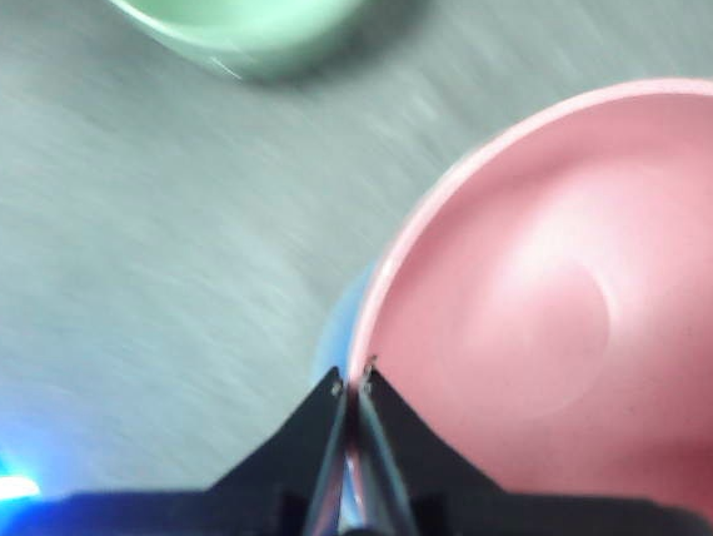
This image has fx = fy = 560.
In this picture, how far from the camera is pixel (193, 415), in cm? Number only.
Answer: 29.3
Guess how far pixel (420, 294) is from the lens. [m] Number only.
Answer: 0.165
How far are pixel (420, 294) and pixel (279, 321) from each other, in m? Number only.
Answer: 0.151
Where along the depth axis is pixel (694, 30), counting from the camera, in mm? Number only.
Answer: 338
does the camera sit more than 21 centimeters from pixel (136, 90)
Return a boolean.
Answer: true
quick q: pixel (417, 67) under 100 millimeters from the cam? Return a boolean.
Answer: false
